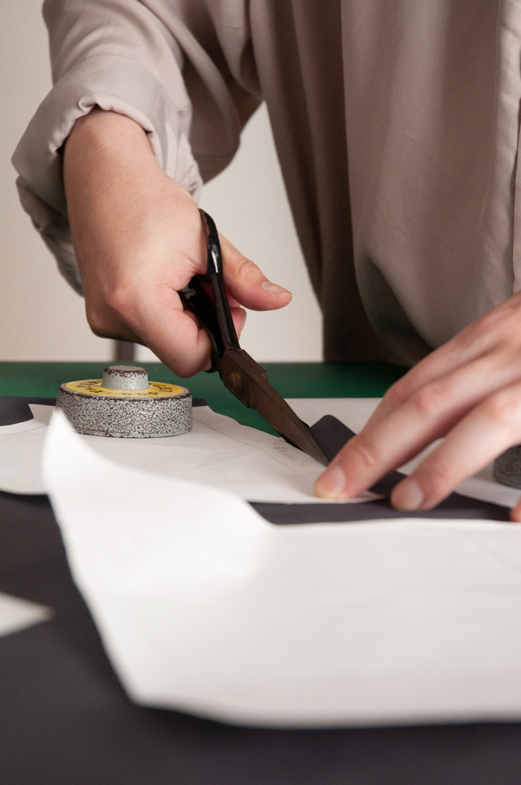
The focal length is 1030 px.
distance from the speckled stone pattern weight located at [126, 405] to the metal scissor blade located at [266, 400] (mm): 86
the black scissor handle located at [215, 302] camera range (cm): 72.1
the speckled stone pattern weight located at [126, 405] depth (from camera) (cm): 63.3
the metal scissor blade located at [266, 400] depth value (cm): 63.5
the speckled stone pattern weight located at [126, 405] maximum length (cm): 8.3
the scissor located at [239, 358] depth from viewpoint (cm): 67.8
